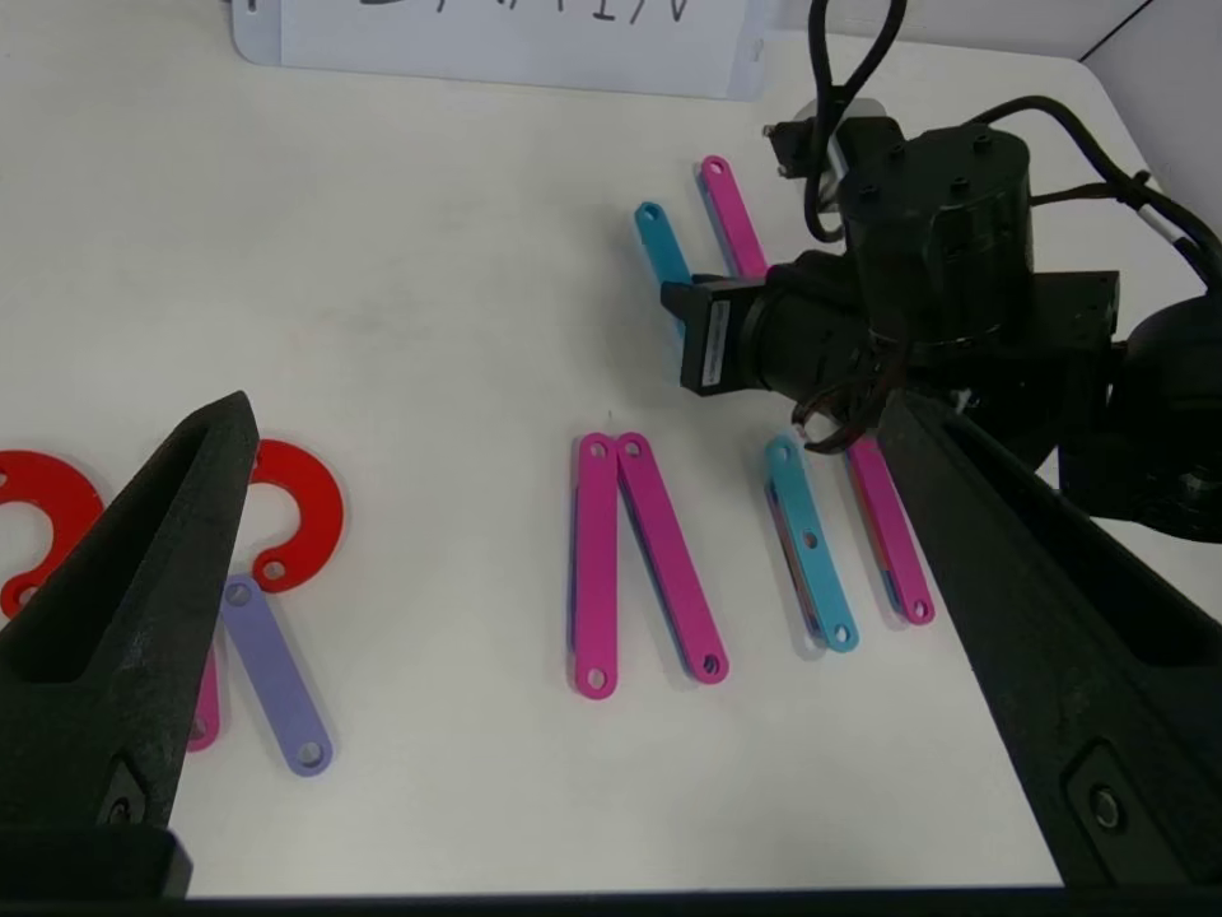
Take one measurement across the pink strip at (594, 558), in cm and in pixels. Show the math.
True span ≈ 12.8 cm
Edge pixels: (594, 434), (594, 698)
Apparent span = 698 − 434 = 264 px
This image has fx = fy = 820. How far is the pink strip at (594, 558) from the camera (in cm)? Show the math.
Depth = focal length × true span ÷ apparent span = 820 × 12.8 ÷ 264 = 39.8 cm
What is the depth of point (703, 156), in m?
0.534
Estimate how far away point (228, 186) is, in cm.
41.5
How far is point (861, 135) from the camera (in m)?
0.318
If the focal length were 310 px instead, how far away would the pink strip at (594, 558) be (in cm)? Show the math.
Depth = focal length × true span ÷ apparent span = 310 × 12.8 ÷ 264 = 15.0 cm
